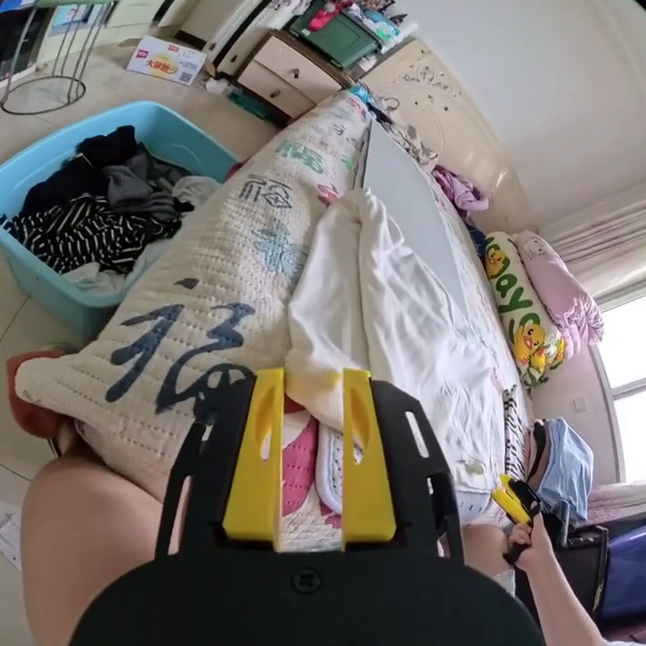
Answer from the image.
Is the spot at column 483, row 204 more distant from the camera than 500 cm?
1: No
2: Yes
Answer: 1
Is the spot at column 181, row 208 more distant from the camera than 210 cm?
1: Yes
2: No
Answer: 2
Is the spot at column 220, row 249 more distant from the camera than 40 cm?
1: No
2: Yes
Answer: 1
